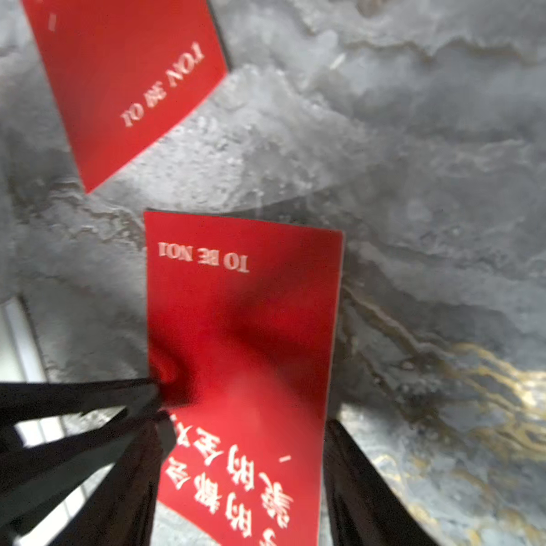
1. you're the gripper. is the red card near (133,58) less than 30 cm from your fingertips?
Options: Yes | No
Yes
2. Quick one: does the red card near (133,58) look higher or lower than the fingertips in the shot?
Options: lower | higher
higher
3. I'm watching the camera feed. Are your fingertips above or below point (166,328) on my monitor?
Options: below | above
below
